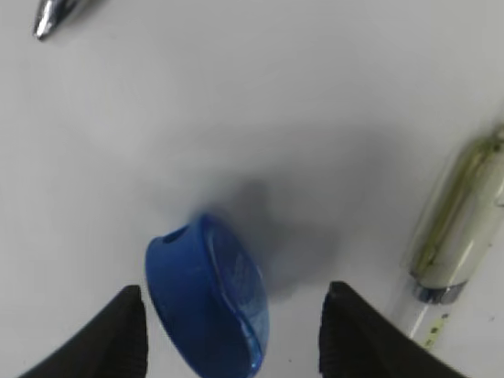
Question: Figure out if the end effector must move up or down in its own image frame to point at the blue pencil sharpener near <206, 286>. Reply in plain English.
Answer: Shift up.

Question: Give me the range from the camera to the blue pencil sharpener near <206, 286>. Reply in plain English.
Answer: Close to 10.5 cm.

